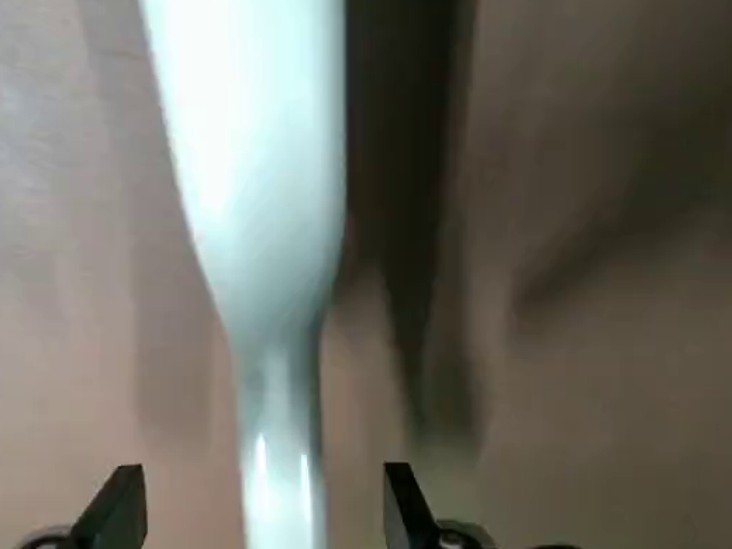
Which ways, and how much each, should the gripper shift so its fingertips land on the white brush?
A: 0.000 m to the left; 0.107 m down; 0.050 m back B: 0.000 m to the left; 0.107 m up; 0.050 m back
B

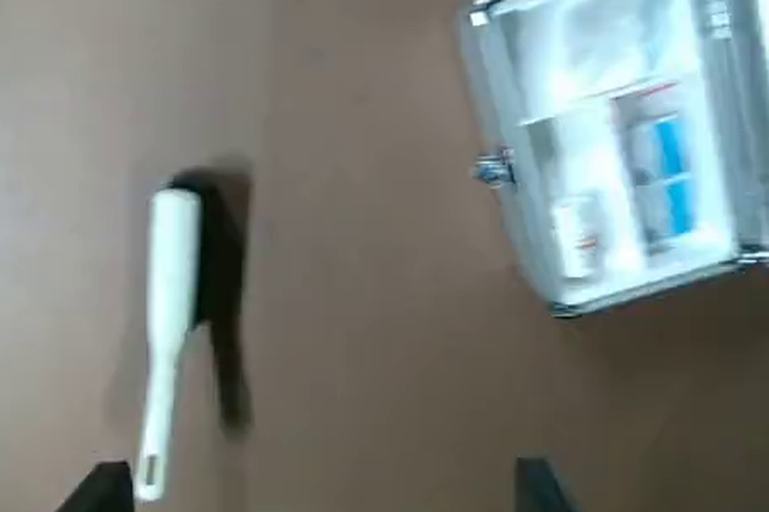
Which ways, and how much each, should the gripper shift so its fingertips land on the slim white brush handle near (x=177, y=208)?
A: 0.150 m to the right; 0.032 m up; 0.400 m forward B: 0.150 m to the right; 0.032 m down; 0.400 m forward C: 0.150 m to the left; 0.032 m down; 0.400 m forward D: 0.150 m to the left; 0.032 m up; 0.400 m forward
D

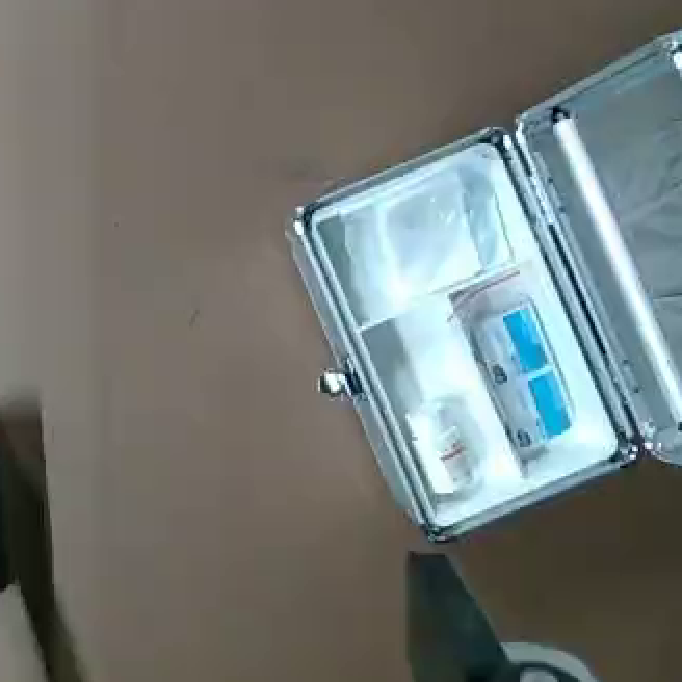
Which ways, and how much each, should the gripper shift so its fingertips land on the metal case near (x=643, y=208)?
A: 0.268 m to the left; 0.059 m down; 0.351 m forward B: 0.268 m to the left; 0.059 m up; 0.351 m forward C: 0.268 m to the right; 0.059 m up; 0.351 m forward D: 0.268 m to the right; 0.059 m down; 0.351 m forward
C

